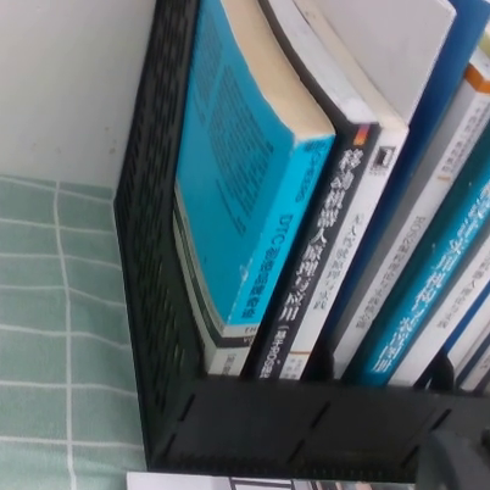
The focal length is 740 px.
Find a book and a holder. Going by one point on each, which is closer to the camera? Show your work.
Book: pixel (259, 137), depth ≈ 31.9 cm
Holder: pixel (307, 429), depth ≈ 45.0 cm
Comparison: 31.9 < 45.0
Closer to the camera: book
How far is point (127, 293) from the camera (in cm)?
56.4
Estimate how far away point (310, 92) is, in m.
0.318
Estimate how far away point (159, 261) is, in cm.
48.5
